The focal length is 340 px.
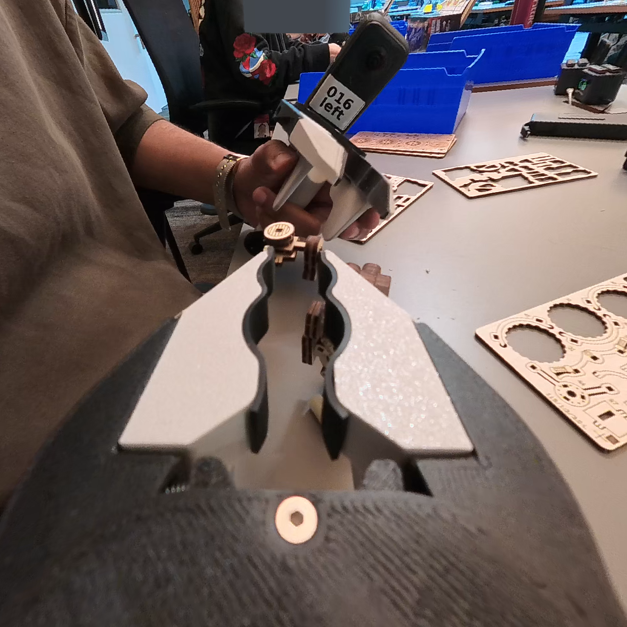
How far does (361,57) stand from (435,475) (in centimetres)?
29.4

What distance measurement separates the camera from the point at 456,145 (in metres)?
0.53

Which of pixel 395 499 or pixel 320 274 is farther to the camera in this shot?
pixel 320 274

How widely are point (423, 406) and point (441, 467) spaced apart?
1.2 centimetres

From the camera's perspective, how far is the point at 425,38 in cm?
98.0

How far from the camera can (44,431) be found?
17.2 centimetres

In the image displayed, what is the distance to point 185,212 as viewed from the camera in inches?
80.66

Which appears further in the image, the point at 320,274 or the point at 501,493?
the point at 320,274

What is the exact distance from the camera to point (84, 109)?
9.64 inches

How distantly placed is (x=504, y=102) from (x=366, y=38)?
25.18 inches

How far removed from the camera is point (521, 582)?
0.160 ft

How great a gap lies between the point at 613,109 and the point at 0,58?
2.836ft

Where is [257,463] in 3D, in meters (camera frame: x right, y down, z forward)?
(-0.031, 0.078, 0.190)

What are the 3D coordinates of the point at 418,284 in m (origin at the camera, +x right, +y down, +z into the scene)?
(0.087, -0.026, 0.288)

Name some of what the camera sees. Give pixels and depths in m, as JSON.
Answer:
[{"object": "worktop", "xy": [487, 272], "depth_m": 0.295}, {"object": "punched wooden sheets", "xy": [615, 352], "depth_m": 0.225}]

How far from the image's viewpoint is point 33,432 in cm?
16.8

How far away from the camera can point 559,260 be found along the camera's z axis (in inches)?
11.82
